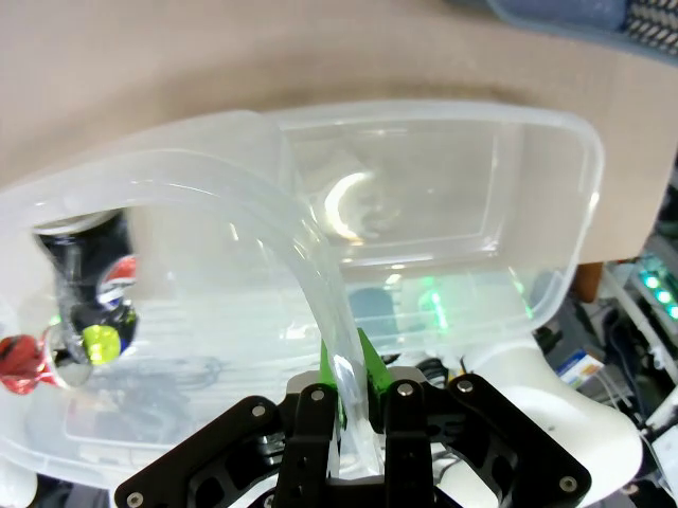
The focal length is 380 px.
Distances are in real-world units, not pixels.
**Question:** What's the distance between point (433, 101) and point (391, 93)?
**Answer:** 0.037 m

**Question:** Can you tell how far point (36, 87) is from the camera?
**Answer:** 0.254 m

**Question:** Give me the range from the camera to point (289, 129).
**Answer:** 0.299 m

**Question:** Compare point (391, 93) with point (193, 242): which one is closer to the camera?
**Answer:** point (391, 93)

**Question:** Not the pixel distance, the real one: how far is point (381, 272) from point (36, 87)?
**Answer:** 0.405 m

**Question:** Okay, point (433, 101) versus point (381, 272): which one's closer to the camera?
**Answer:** point (433, 101)

